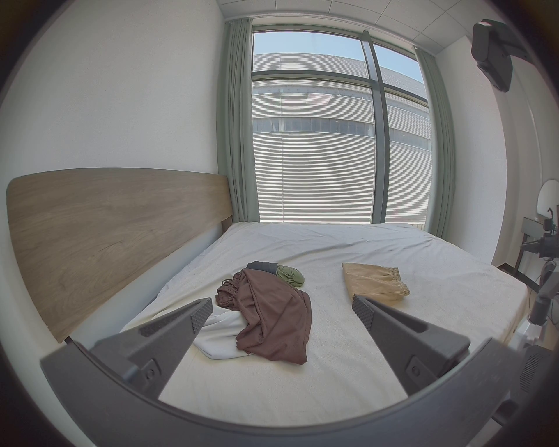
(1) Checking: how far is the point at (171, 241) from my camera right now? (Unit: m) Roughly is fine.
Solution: Looks like 0.62 m.
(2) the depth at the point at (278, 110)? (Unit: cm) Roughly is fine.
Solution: I'd say 135 cm.
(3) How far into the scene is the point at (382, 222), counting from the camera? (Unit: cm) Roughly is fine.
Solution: Its depth is about 149 cm.
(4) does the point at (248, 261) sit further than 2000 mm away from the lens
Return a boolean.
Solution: False
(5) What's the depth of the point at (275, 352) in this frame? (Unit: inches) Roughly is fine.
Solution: That's 11 in.
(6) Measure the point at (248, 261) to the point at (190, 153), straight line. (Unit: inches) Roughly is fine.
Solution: Straight line: 32 in.
